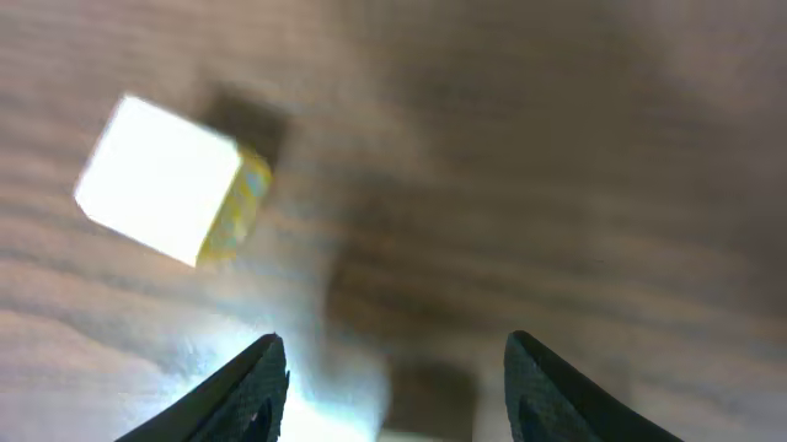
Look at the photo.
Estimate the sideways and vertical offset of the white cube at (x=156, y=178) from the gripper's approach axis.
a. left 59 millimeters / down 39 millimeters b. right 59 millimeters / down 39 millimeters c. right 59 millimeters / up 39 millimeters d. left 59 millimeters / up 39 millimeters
d

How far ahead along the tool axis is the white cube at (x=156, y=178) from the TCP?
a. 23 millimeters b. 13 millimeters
a

